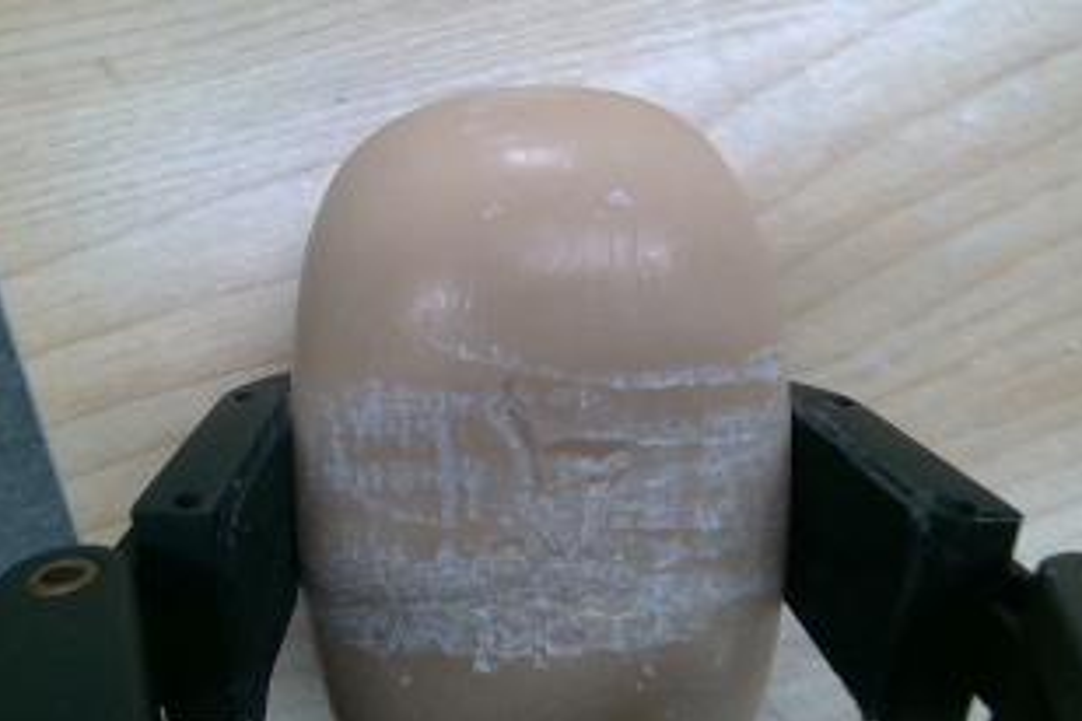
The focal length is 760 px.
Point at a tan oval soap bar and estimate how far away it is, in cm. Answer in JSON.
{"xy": [541, 404], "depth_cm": 6.7}
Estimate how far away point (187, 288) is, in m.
0.11
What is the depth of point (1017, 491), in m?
0.11
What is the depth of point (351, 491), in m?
0.07
